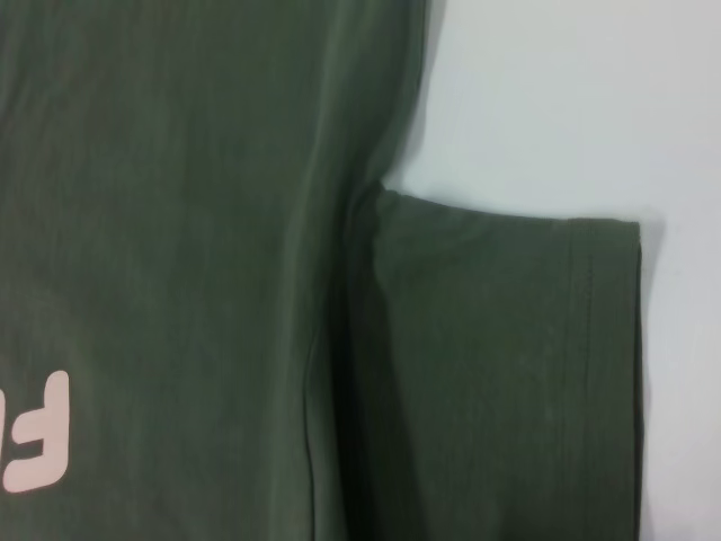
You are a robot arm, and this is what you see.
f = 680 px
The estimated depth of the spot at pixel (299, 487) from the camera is 22.0cm.
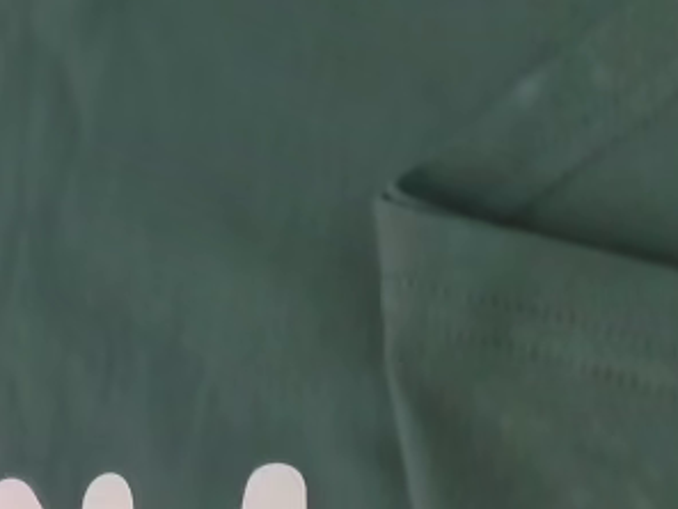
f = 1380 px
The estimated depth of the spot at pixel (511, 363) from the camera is 23.7cm.
